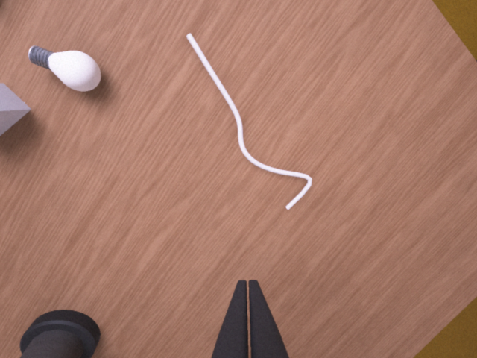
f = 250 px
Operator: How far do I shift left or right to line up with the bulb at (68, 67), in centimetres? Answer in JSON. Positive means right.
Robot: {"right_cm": -15.6}
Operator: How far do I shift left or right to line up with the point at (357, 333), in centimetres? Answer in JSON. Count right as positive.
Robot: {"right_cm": 20.1}
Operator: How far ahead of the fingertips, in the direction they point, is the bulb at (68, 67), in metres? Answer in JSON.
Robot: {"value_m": 0.164}
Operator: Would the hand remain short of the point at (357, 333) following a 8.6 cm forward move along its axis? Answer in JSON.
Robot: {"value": true}
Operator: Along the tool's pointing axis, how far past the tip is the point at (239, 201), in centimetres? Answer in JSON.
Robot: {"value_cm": 19.8}
